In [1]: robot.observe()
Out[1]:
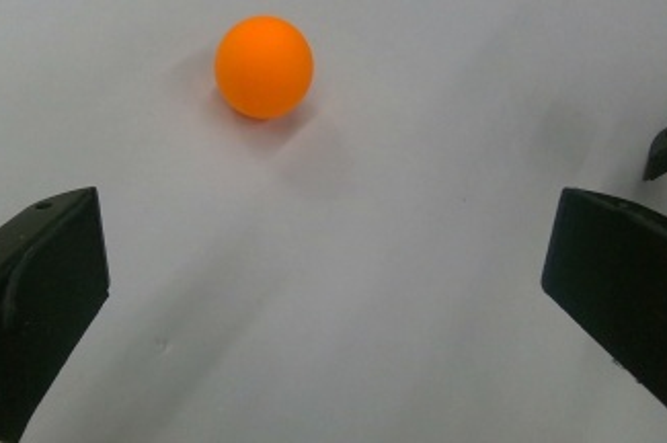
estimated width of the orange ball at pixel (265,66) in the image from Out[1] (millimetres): 39
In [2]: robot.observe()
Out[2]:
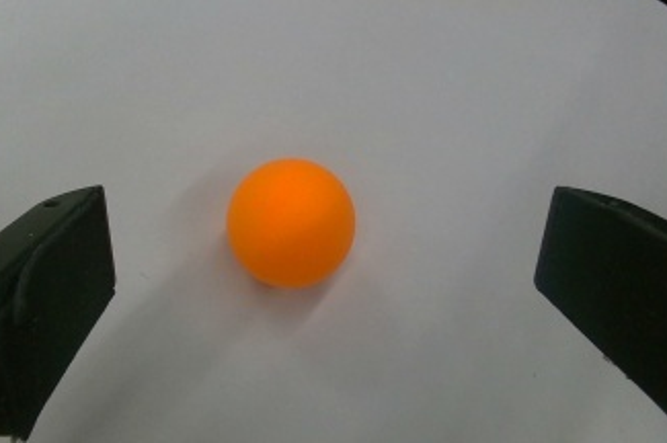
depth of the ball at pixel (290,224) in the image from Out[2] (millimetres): 129
